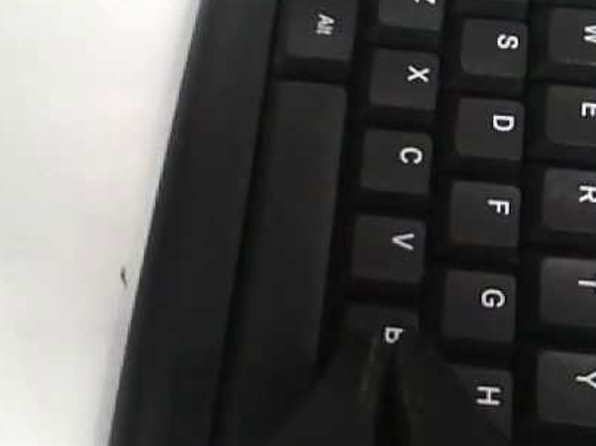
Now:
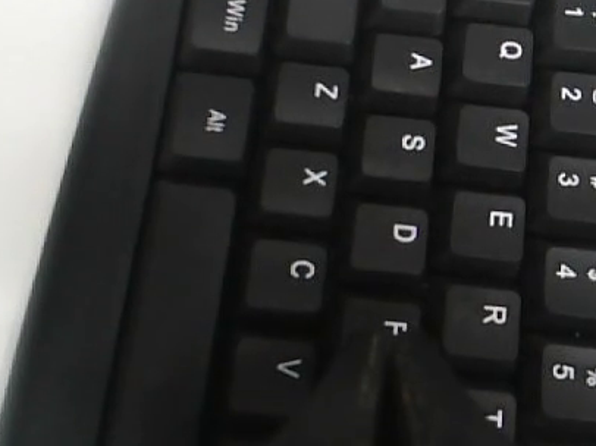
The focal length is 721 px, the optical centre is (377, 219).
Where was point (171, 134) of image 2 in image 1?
[284, 37]
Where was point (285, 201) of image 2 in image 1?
[392, 95]
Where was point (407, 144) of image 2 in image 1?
[502, 43]
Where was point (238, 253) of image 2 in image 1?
[350, 143]
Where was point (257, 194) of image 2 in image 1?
[366, 90]
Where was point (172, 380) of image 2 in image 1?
[298, 253]
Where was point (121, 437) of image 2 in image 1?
[254, 303]
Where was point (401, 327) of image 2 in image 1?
[504, 206]
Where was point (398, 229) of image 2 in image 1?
[497, 120]
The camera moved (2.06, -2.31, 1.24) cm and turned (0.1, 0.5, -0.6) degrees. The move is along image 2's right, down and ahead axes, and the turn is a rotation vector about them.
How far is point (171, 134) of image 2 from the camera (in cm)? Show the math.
Match in image 1: (284, 37)
Lens distortion: small
Without the rotation = (284, 37) rotated by (-0.1, -0.5, 0.6) degrees = (280, 37)
Shift in x = 280 - 171 = 109 px
Pixels from centre = 280 - 377 = -97 px
Depth = (focal length * move right - pixels from centre * move ahead) / shift = (721 * 2.06 - (-97) * 1.24) / 109 = (1485.26 - (-120.28)) / 109 = 1605.54 / 109 = 14.7 cm
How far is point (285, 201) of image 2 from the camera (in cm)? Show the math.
Match in image 1: (392, 95)
Lens distortion: small
Without the rotation = (392, 95) rotated by (-0.1, -0.5, 0.6) degrees = (387, 96)
Shift in y = 96 - 201 = -105 px
Pixels from centre = 96 - 219 = -123 px
Depth = (focal length * move down - pixels from centre * move ahead) / shift = (721 * (-2.31) - (-123) * 1.24) / (-105) = (-1665.51 - (-152.52)) / (-105) = -1512.99 / (-105) = 14.4 cm
